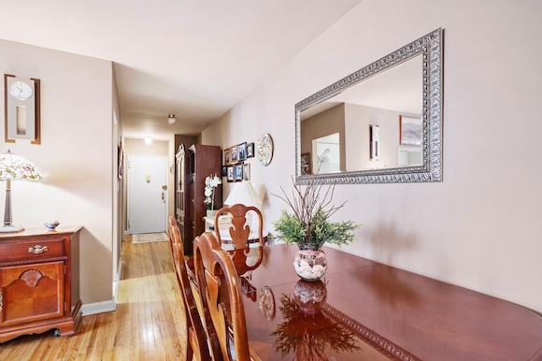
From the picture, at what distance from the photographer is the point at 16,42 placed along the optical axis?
2.38 meters

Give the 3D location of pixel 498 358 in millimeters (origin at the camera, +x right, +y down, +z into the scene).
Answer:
(571, 447, 634)

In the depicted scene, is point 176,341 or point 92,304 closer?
point 176,341

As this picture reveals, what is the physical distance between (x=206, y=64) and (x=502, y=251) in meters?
2.81

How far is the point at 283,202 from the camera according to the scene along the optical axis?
109 inches

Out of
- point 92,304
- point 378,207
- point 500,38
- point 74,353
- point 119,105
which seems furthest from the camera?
point 119,105

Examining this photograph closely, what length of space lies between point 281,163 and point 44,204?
2.24m

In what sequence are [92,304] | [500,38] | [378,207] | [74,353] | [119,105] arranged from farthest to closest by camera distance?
[119,105] > [92,304] > [74,353] > [378,207] > [500,38]

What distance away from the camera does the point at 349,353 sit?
67 centimetres

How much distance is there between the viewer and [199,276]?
0.88 meters

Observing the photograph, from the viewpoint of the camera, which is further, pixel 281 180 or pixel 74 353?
pixel 281 180

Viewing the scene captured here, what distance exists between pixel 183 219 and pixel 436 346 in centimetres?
493

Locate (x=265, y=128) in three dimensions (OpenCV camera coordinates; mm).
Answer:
(-59, -610, 3124)

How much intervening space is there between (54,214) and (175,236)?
6.75ft

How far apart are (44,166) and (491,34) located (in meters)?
3.32

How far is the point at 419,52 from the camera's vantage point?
1.38m

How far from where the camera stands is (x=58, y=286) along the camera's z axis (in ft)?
7.13

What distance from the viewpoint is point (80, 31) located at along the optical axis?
2.18m

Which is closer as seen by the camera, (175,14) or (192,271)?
(192,271)

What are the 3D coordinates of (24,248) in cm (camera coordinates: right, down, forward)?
(-192, 53, 208)

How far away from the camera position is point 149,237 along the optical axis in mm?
6514

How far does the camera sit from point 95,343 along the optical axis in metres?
2.07

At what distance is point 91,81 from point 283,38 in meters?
1.93
